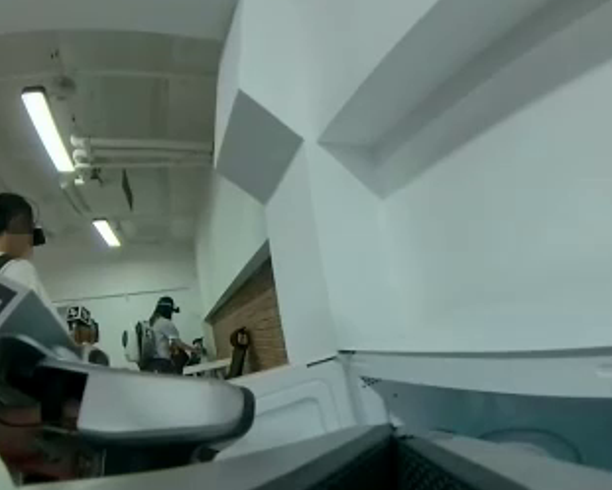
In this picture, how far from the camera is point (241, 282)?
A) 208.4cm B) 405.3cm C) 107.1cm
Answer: A
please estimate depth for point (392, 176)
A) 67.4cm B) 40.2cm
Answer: A
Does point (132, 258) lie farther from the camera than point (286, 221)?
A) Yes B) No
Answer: A
